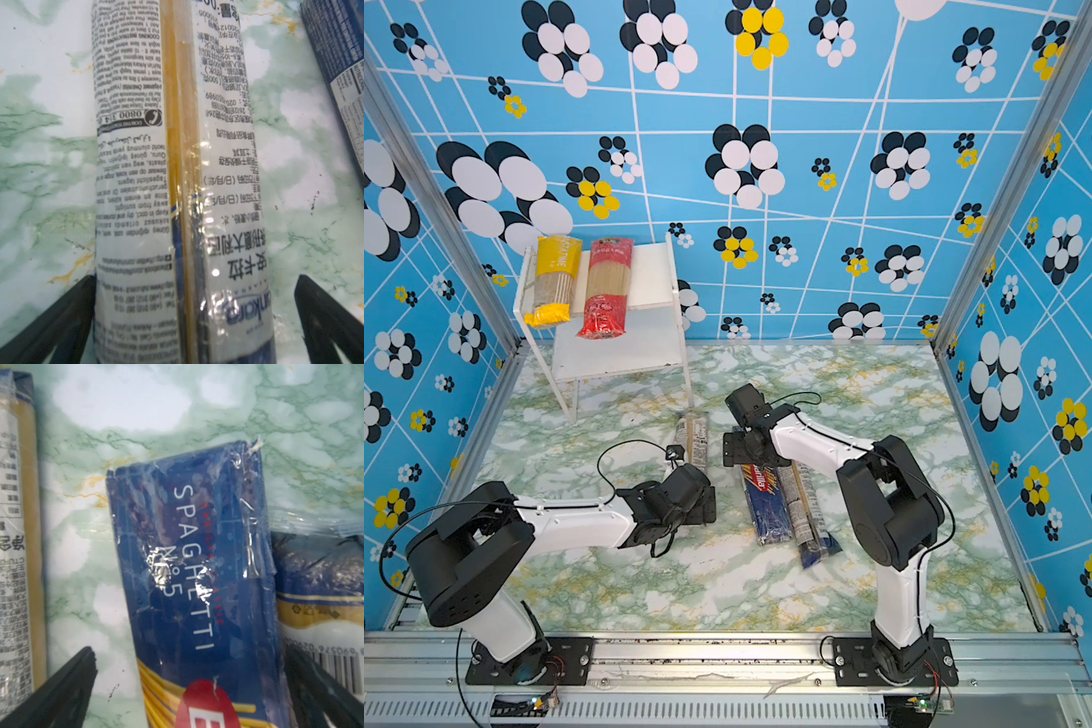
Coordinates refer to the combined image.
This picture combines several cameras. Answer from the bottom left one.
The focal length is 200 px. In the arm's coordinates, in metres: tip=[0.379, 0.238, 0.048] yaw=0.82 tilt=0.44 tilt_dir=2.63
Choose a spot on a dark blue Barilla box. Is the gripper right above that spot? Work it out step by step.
Dark blue Barilla box: at (190, 553)
Going straight down, the gripper lands at: (185, 657)
Gap right in the picture ≈ 0.002 m
Gap up in the picture ≈ 0.046 m
Picture right, in the arm's axes = (cos(yaw), sin(yaw)) = (cos(0.82), sin(0.82)) = (0.682, 0.731)
Picture up, in the arm's axes = (-sin(yaw), cos(yaw)) = (-0.731, 0.682)
Move = gap right × picture right + gap up × picture up = 0.002 × (0.682, 0.731) + 0.046 × (-0.731, 0.682) = (-0.032, 0.033) m
New position = tip + move = (0.379, 0.238) + (-0.032, 0.033) = (0.347, 0.271) m
Length of the move = √((-0.032)² + 0.033²) = 0.046 m
Lined up (within 0.02 m)? 0.046 ≥ 0.02, so no
